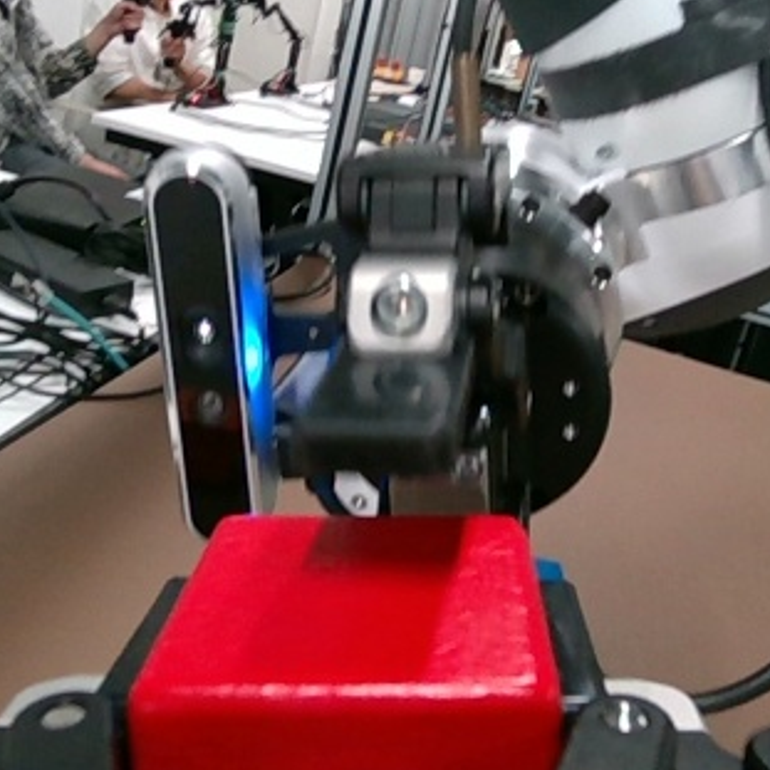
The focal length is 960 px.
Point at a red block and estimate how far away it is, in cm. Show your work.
Location: (347, 689)
Edges: (137, 684), (558, 684)
Apparent span = 558 - 137 = 421 px
Actual span ≈ 5.2 cm
Depth = focal length · actual span / apparent span = 960 · 5.2 / 421 = 11.9 cm
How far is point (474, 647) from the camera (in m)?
0.125
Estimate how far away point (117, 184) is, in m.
1.297
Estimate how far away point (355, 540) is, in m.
0.153
